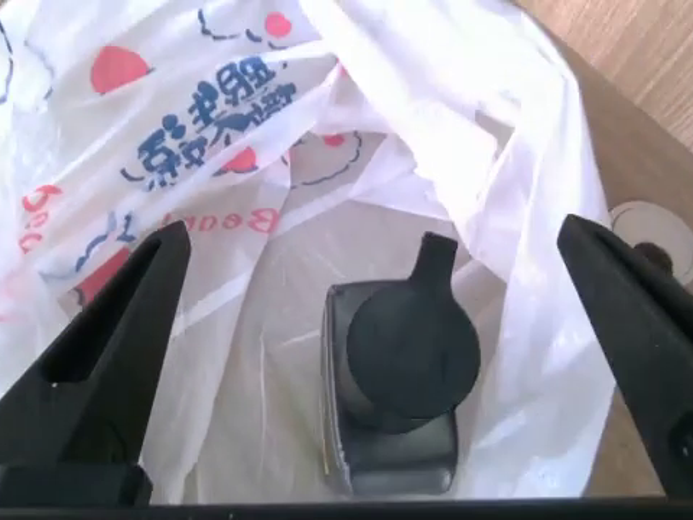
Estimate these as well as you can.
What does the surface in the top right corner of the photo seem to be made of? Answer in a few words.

Wood or wood-look material

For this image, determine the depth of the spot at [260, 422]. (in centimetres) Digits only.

22.3

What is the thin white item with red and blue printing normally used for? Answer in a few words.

Carrying shopping or other items

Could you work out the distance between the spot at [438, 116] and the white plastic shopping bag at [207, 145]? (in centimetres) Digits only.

12.2

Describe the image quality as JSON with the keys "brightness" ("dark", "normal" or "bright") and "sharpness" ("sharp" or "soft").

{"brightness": "bright", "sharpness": "soft"}

